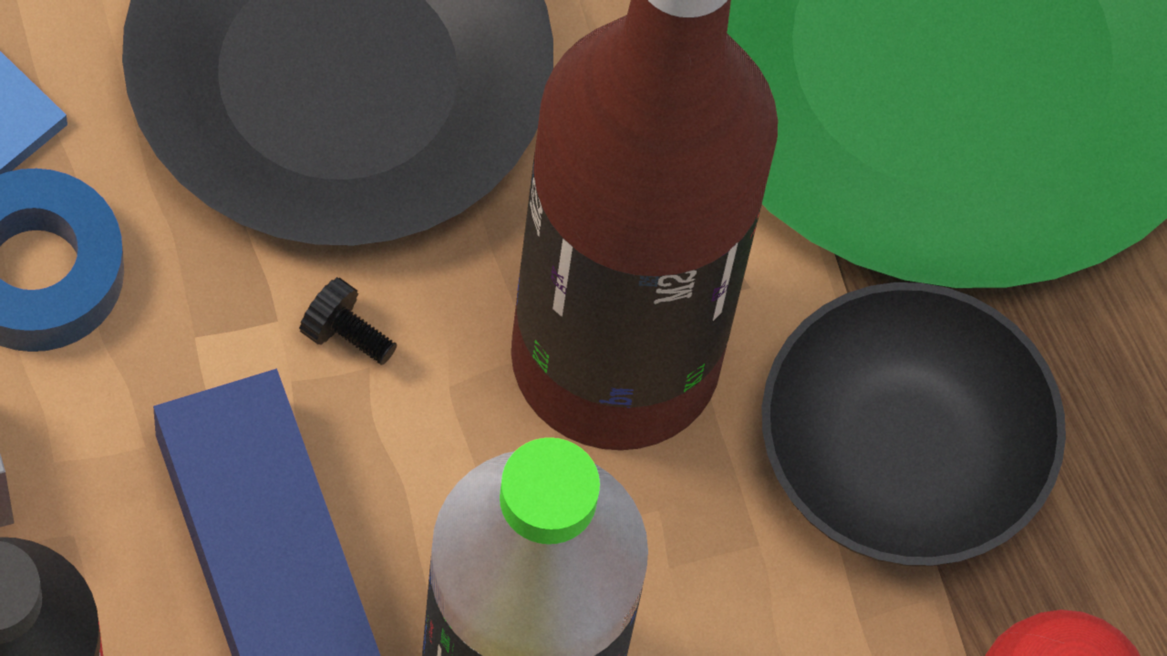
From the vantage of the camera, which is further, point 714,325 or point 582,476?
point 714,325

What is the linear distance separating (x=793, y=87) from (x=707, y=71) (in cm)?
27.3

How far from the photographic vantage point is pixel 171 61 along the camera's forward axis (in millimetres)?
1495

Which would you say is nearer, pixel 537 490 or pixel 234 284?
pixel 537 490

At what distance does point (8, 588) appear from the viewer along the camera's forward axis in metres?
1.282

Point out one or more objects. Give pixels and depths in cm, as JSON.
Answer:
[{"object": "bowl", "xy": [913, 424], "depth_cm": 146.6}, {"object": "bottle", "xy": [535, 558], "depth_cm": 126.7}]

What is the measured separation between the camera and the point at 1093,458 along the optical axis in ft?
4.825

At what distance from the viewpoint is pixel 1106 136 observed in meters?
1.515

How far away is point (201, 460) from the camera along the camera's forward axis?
1417 millimetres

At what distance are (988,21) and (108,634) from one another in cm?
40.2

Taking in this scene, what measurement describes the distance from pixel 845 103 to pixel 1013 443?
0.147 m

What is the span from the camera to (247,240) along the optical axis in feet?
4.862

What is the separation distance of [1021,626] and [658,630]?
0.420ft

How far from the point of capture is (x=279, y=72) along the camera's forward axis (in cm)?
150.6

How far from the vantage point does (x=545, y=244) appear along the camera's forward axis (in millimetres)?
1344

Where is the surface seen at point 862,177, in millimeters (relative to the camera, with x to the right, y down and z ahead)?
(102, -55, 1501)

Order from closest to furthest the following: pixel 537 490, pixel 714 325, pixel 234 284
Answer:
1. pixel 537 490
2. pixel 714 325
3. pixel 234 284

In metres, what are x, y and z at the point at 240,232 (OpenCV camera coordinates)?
(-0.124, -0.034, 1.483)
